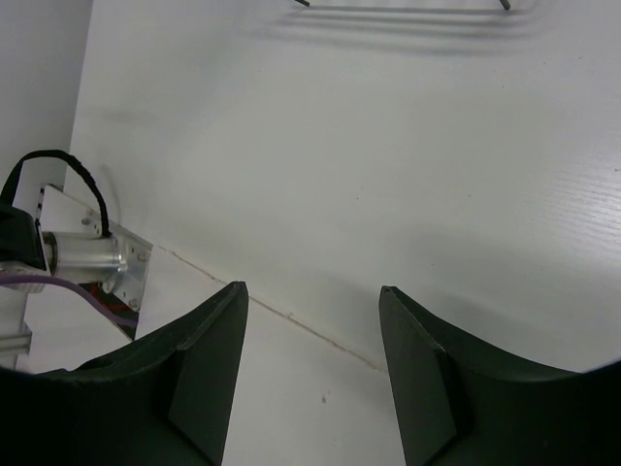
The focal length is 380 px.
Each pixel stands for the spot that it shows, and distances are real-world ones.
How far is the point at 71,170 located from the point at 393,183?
23.89 inches

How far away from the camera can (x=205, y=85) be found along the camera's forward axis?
416 millimetres

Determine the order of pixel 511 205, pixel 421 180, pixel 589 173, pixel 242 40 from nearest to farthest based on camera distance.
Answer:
pixel 589 173 < pixel 511 205 < pixel 421 180 < pixel 242 40

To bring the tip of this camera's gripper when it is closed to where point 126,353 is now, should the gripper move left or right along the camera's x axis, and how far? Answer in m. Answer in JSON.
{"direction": "left", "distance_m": 0.037}

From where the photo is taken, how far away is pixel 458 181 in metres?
0.24

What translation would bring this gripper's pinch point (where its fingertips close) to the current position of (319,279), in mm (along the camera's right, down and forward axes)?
(4, 11, 157)

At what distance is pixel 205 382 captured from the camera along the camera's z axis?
0.09 metres

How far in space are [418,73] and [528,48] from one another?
0.07 m

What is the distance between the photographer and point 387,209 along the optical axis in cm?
27.3

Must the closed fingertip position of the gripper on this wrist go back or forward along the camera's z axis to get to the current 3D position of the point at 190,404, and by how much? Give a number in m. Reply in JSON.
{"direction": "back", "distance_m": 0.066}

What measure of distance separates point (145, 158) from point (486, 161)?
41.7 centimetres

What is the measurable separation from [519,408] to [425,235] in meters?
0.21

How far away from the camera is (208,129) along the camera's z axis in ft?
1.34

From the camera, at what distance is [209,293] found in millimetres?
386

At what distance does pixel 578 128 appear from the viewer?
0.673 ft

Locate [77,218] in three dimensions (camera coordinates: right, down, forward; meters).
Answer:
(-0.379, -0.030, 0.596)

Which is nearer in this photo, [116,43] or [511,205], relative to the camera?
[511,205]

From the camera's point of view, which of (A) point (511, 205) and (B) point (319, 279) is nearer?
(A) point (511, 205)

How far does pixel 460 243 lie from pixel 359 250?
74mm

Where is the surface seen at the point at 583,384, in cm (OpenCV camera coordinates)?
(2.9, 1.6, 4.1)

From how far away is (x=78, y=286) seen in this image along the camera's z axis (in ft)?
1.49

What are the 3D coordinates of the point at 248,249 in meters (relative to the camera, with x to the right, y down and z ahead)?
(-0.064, 0.011, 0.358)

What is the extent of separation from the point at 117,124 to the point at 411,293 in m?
0.49

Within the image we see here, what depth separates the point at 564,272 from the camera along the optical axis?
20.5cm

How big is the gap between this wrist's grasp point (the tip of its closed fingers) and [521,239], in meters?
0.14

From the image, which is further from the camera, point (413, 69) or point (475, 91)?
point (413, 69)

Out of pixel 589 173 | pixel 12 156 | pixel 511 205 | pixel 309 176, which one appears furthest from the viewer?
pixel 12 156
